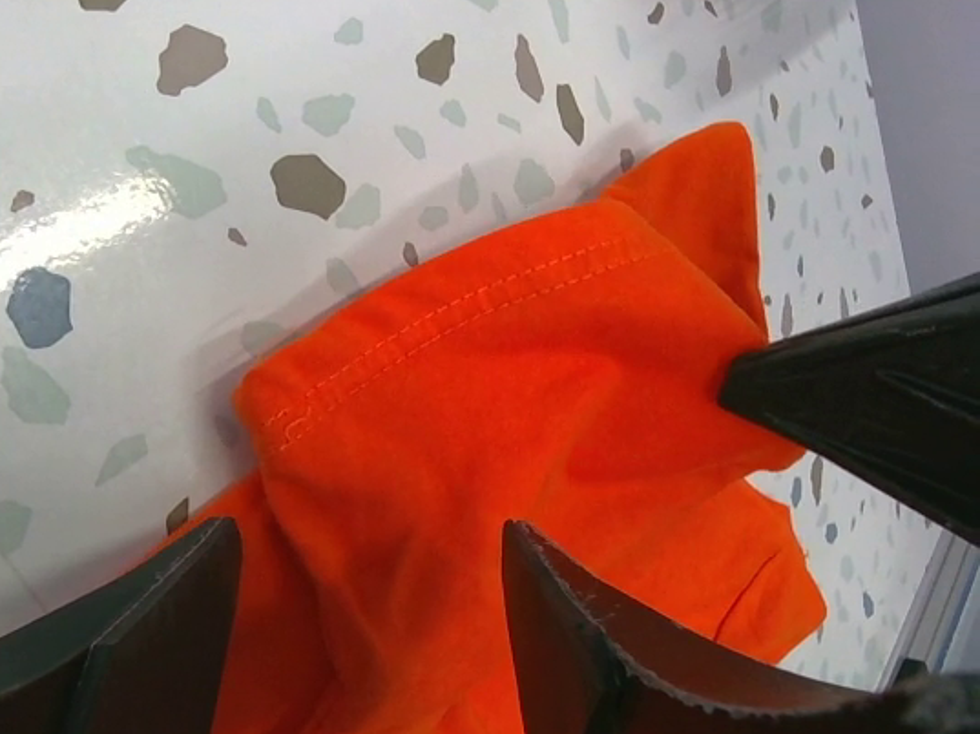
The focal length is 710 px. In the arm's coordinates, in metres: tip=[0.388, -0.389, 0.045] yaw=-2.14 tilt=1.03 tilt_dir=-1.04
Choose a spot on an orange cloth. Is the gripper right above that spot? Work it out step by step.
Orange cloth: pixel (531, 378)
Where the gripper would land: (335, 528)
Error right in the picture ≈ 0.050 m
Error up in the picture ≈ 0.035 m
Picture right, in the arm's axes = (cos(yaw), sin(yaw)) = (cos(-2.14), sin(-2.14)) = (-0.539, -0.842)
Picture up, in the arm's axes = (-sin(yaw), cos(yaw)) = (0.842, -0.539)
Move = error right × picture right + error up × picture up = 0.050 × (-0.539, -0.842) + 0.035 × (0.842, -0.539) = (0.003, -0.061) m
Goal = tip + move = (0.388, -0.389) + (0.003, -0.061) = (0.391, -0.450) m
Length of the move = √(0.003² + (-0.061)²) = 0.061 m
Lined up (within 0.02 m)? 0.061 ≥ 0.02, so no
